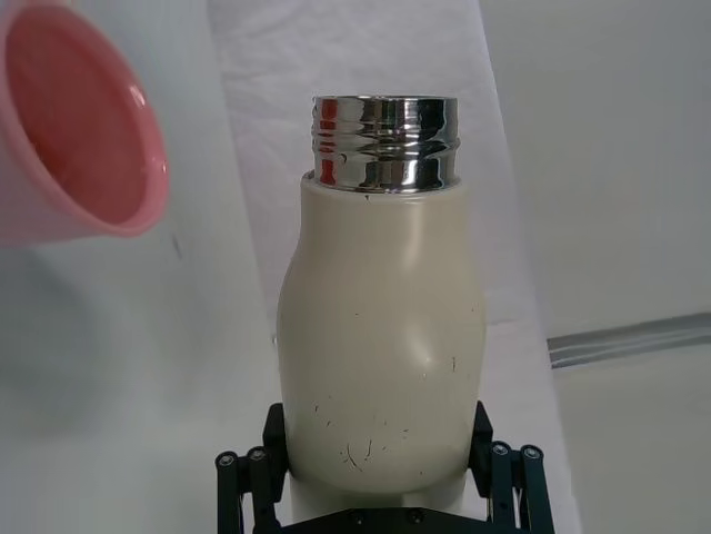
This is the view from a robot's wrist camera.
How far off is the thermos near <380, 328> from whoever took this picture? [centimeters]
11.4 centimeters.
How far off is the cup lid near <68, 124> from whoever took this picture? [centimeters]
15.8 centimeters.
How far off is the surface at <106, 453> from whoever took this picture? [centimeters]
20.3 centimeters.
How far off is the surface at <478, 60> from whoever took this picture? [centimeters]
51.3 centimeters.
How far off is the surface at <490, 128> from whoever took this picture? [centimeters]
51.3 centimeters.
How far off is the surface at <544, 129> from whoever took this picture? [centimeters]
69.5 centimeters.
